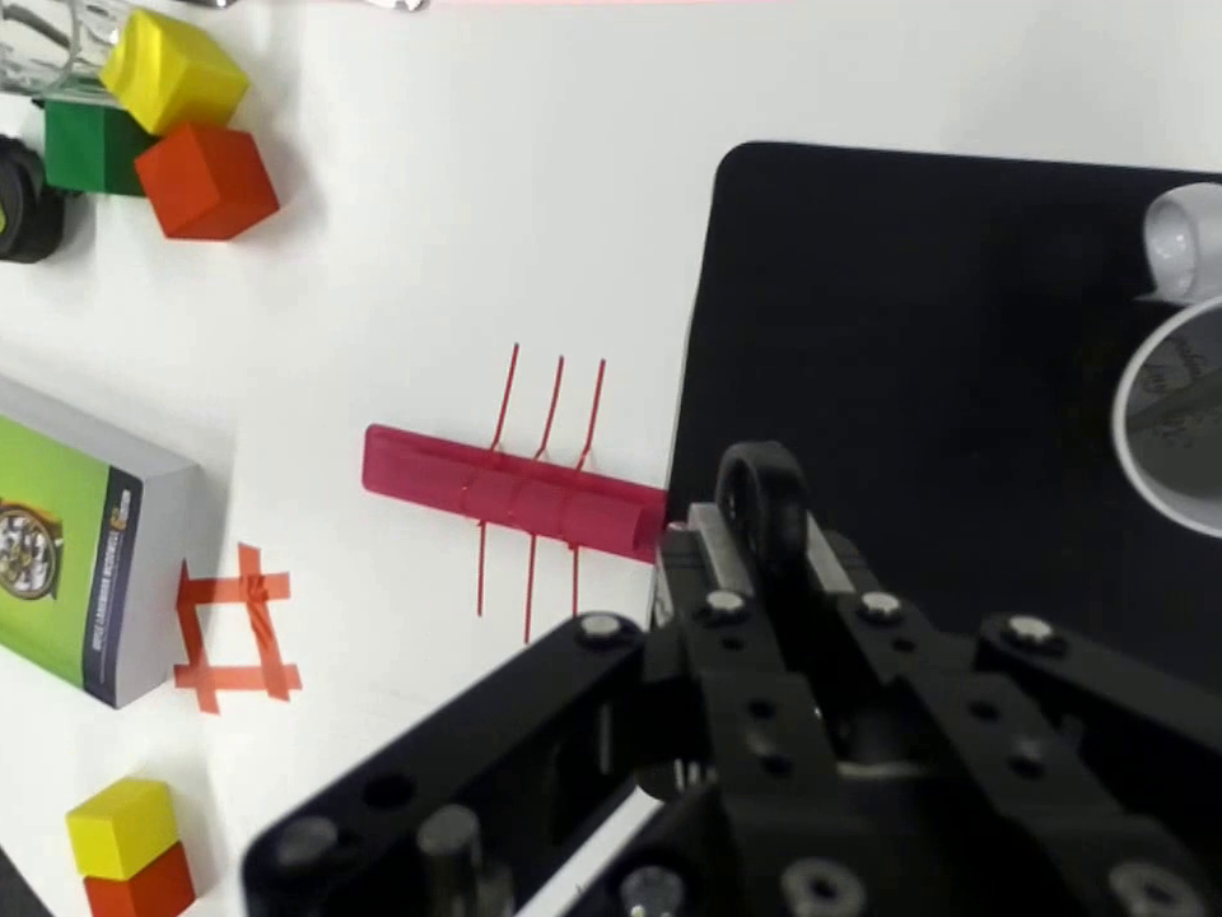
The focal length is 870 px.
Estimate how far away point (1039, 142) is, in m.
0.390
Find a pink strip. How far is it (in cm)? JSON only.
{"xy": [504, 489], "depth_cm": 48.8}
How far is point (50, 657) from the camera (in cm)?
60.7
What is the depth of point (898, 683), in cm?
10.5
